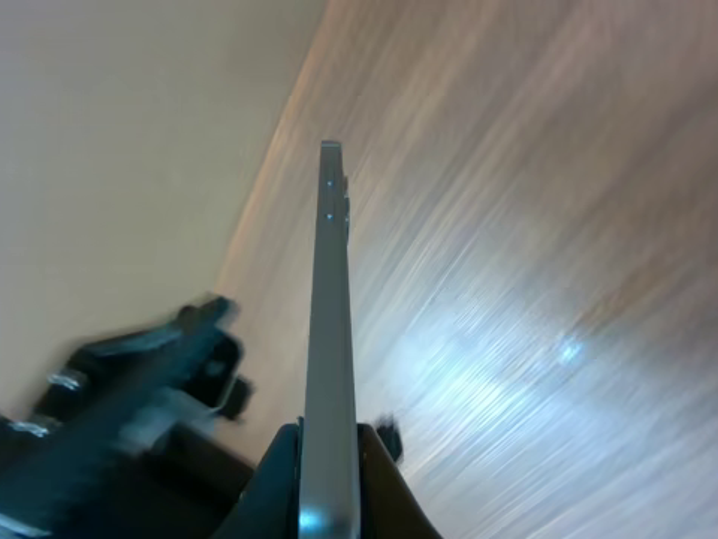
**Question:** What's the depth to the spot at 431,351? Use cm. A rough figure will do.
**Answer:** approx. 44 centimeters

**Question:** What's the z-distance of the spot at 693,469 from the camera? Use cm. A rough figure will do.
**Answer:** approx. 30 centimeters

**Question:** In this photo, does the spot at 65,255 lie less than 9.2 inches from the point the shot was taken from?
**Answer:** no

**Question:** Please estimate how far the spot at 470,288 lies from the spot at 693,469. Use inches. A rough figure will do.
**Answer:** approx. 7 inches

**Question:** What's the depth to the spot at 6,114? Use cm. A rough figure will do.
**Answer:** approx. 38 centimeters

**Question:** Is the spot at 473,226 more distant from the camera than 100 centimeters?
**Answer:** no

